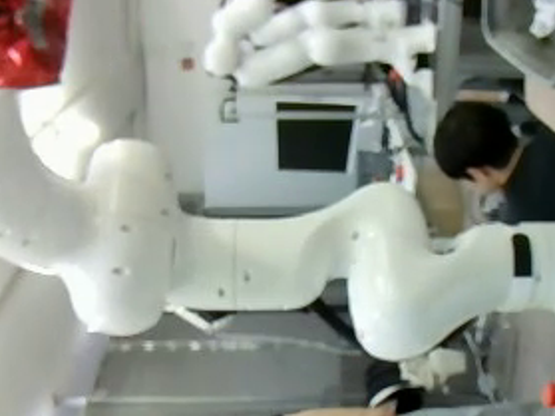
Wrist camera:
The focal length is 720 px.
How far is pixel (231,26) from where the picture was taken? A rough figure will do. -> Approximately 231 centimeters.
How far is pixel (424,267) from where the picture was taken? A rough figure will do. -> Approximately 82 centimeters.
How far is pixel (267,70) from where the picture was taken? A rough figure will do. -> Approximately 223 centimeters.
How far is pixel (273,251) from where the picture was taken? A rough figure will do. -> Approximately 86 centimeters.
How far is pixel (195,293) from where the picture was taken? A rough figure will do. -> Approximately 86 centimeters.
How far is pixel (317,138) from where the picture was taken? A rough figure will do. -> Approximately 309 centimeters.
